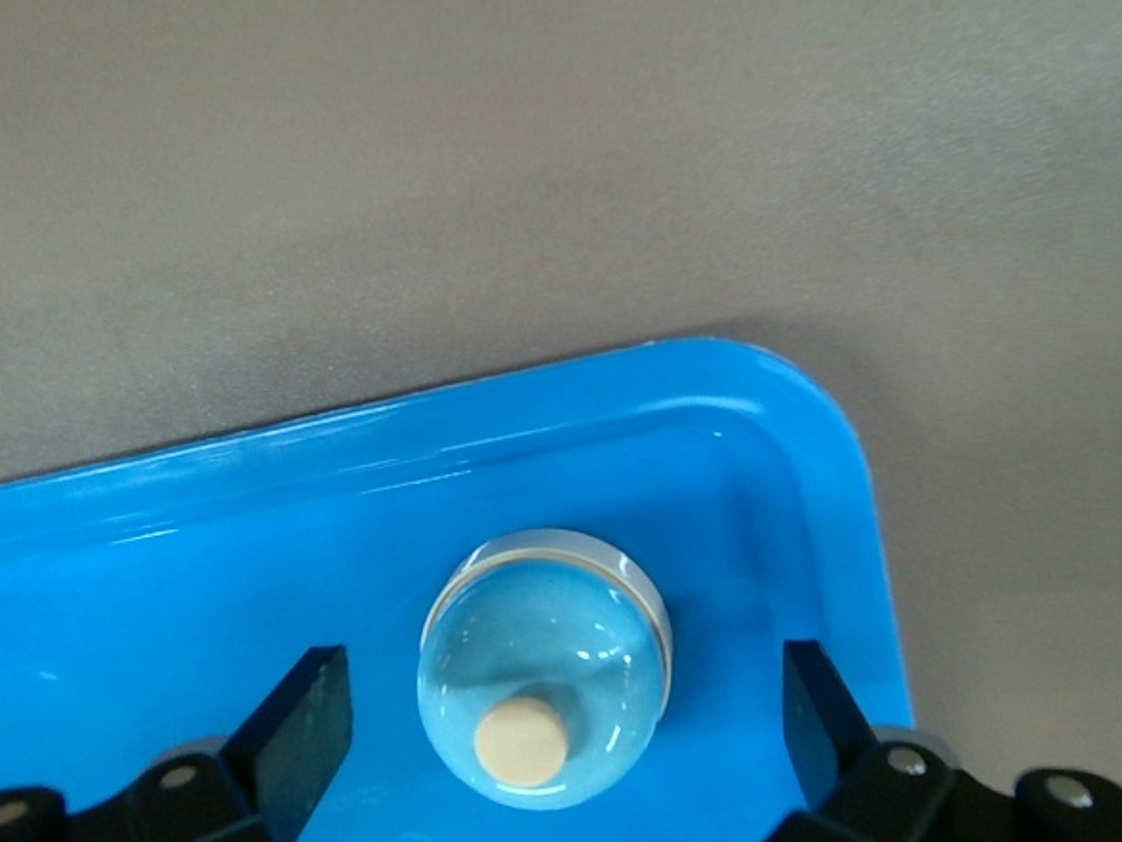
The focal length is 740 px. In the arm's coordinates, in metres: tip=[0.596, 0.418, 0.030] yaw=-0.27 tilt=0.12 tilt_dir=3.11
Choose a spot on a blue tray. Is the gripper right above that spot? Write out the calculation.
Blue tray: pixel (172, 576)
Where the gripper would land: (565, 656)
Error right in the image ≈ -0.113 m
Error up in the image ≈ 0.004 m
Image right, in the arm's axes = (cos(yaw), sin(yaw)) = (cos(-0.27), sin(-0.27)) = (0.964, -0.267)
Image up, in the arm's axes = (-sin(yaw), cos(yaw)) = (0.267, 0.964)
Move = error right * image right + error up * image up = -0.113 * (0.964, -0.267) + 0.004 * (0.267, 0.964) = (-0.108, 0.034) m
Target = tip + move = (0.596, 0.418) + (-0.108, 0.034) = (0.488, 0.452) m
Distance to move = sqrt((-0.108)^2 + 0.034^2) = 0.113 m
Lined up (within 0.02 m)? 0.113 >= 0.02, so no
